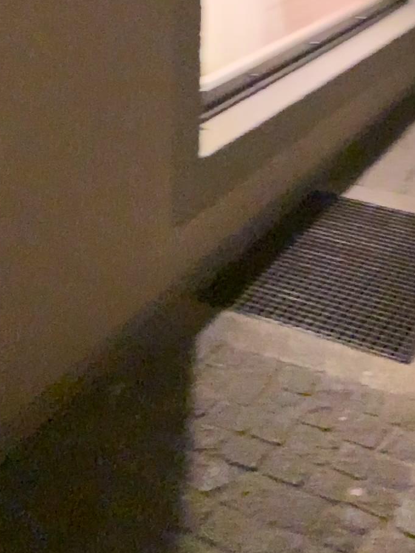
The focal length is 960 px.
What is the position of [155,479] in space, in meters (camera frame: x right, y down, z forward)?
(-0.11, 0.42, 2.08)

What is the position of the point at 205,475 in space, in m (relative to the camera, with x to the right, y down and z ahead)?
(0.00, 0.42, 2.09)

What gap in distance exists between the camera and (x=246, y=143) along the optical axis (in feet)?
10.2

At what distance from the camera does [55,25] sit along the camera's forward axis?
78.1 inches

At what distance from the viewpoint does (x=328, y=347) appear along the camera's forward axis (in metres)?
2.56

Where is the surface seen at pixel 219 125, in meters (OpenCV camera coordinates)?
(0.04, -0.47, 2.96)

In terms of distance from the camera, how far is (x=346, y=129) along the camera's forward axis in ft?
12.7

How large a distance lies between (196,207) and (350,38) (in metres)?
1.54

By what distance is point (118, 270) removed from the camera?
2.50m

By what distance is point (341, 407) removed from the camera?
232 cm

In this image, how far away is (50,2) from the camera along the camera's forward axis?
6.39ft

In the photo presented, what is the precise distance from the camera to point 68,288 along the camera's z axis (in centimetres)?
229

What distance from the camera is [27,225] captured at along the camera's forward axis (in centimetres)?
208
